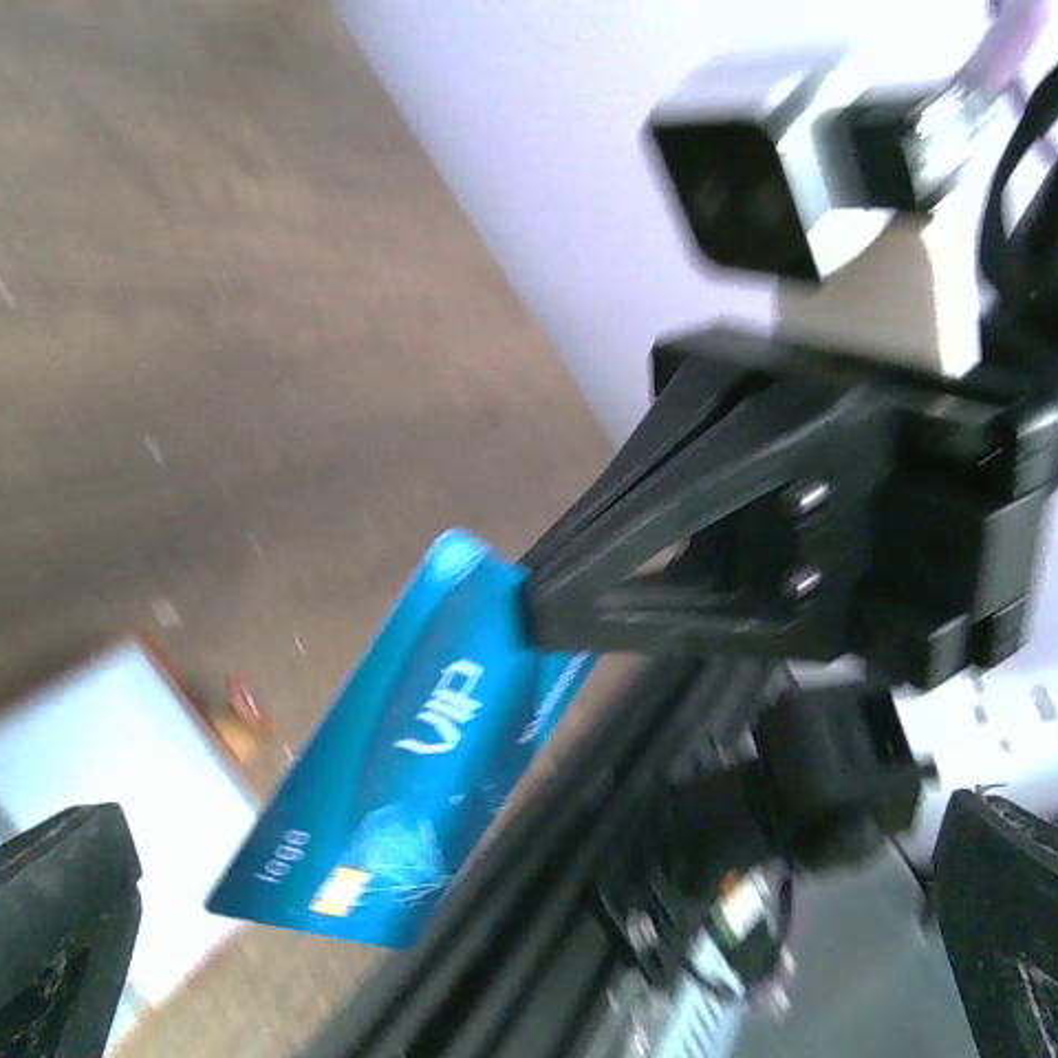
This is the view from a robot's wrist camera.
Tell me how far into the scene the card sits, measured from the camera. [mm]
About 172 mm

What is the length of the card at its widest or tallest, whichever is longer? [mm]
About 81 mm

